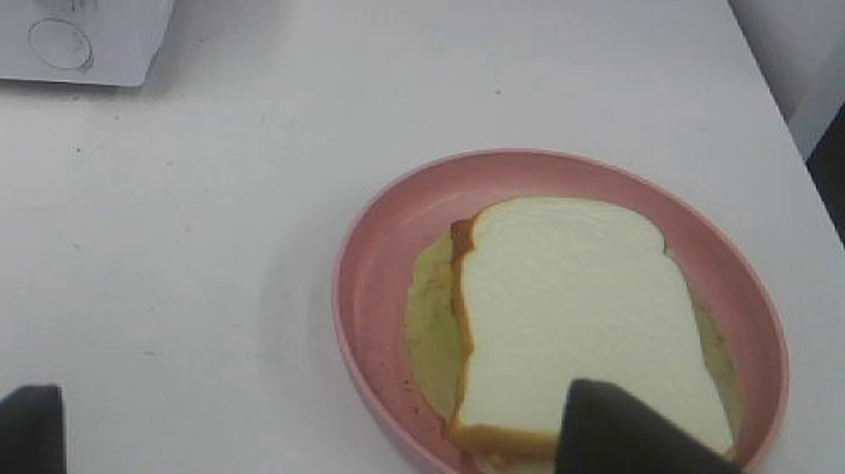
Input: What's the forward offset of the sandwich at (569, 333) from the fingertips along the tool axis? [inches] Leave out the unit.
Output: 8.8
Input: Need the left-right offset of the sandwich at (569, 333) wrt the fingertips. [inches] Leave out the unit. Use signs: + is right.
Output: 4.6
